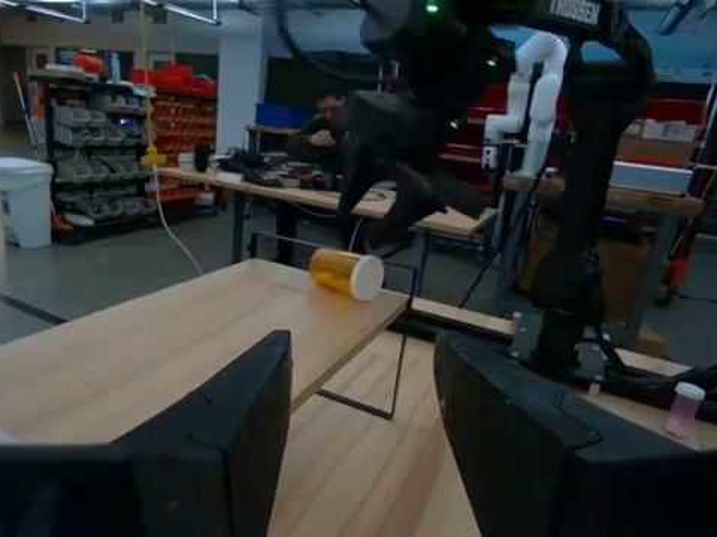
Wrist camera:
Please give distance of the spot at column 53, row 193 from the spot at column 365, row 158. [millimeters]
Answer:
About 3922mm
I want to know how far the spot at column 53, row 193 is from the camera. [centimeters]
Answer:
About 356.8cm
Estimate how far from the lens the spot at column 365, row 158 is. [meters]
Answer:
About 0.476m
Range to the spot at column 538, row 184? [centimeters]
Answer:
About 230.0cm
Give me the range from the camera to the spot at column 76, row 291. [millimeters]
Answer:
About 2778mm
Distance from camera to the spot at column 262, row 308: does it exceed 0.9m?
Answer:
No
